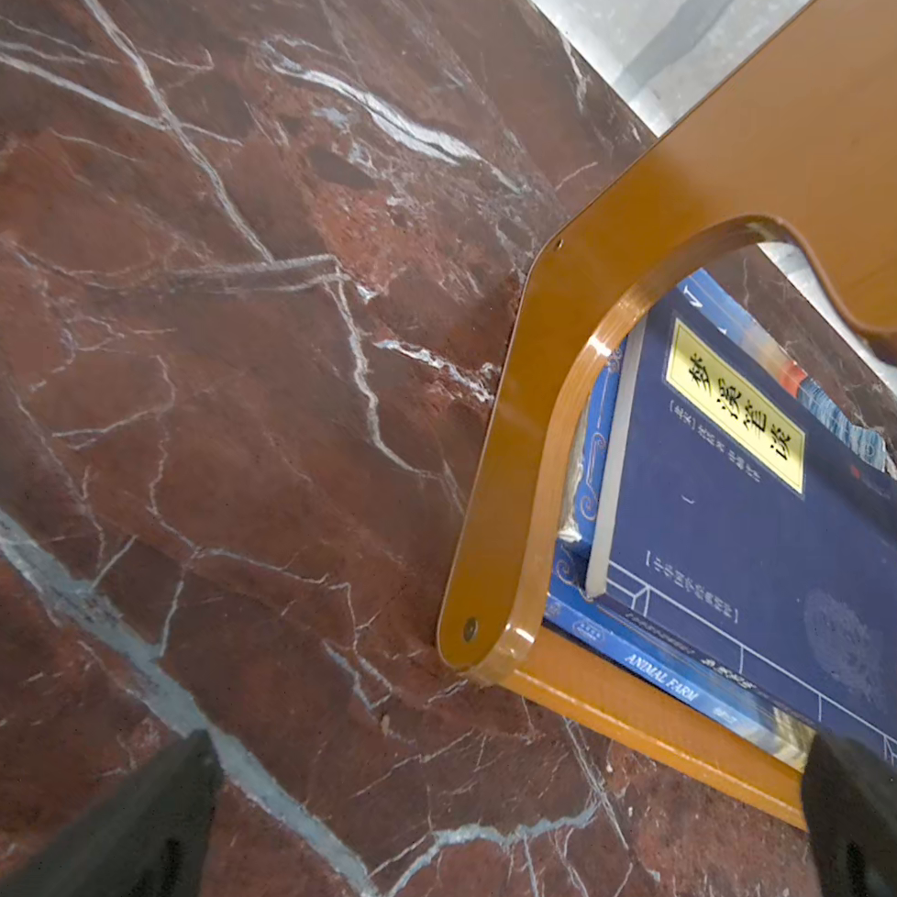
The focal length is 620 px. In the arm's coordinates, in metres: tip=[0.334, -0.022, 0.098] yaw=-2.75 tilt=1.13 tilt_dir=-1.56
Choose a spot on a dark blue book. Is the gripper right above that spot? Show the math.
Dark blue book: at (747, 543)
Spot straight below the gripper: (290, 784)
Error right in the image ≈ 0.147 m
Error up in the image ≈ 0.078 m
Image right, in the arm's axes = (cos(yaw), sin(yaw)) = (cos(-2.75), sin(-2.75)) = (-0.924, -0.382)
Image up, in the arm's axes = (-sin(yaw), cos(yaw)) = (0.382, -0.924)
Move = error right × image right + error up × image up = 0.147 × (-0.924, -0.382) + 0.078 × (0.382, -0.924) = (-0.106, -0.128) m
New position = tip + move = (0.334, -0.022) + (-0.106, -0.128) = (0.228, -0.150) m
Distance to move = √((-0.106)² + (-0.128)²) = 0.166 m
Lined up (within 0.02 m)? 0.166 ≥ 0.02, so no
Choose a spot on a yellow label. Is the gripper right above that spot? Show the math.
Yellow label: at (699, 374)
Spot straight below the gripper: (290, 784)
Error right in the image ≈ 0.124 m
Error up in the image ≈ 0.138 m
Image right, in the arm's axes = (cos(yaw), sin(yaw)) = (cos(-2.75), sin(-2.75)) = (-0.924, -0.382)
Image up, in the arm's axes = (-sin(yaw), cos(yaw)) = (0.382, -0.924)
Move = error right × image right + error up × image up = 0.124 × (-0.924, -0.382) + 0.138 × (0.382, -0.924) = (-0.062, -0.175) m
New position = tip + move = (0.334, -0.022) + (-0.062, -0.175) = (0.272, -0.197) m
Distance to move = √((-0.062)² + (-0.175)²) = 0.186 m
Lined up (within 0.02 m)? 0.186 ≥ 0.02, so no
